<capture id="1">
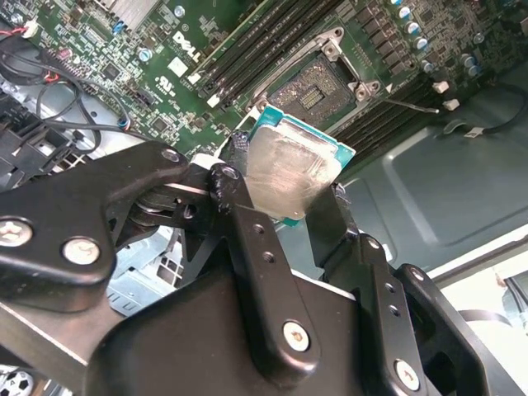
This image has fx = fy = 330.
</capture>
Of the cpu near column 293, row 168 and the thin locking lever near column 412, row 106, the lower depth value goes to the cpu.
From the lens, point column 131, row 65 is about 10.8 in away.
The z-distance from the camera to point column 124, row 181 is 3.4 in.
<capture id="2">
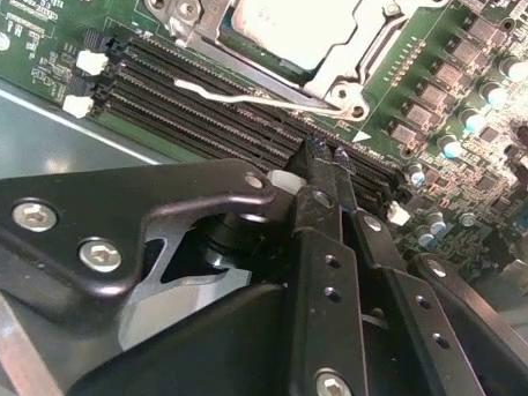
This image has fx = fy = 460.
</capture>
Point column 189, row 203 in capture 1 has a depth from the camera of 4.4 in.
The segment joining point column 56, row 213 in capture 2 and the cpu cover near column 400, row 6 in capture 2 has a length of 5.8 in.
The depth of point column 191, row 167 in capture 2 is 4.1 in.
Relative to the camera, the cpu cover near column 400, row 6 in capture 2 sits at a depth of 6.7 in.
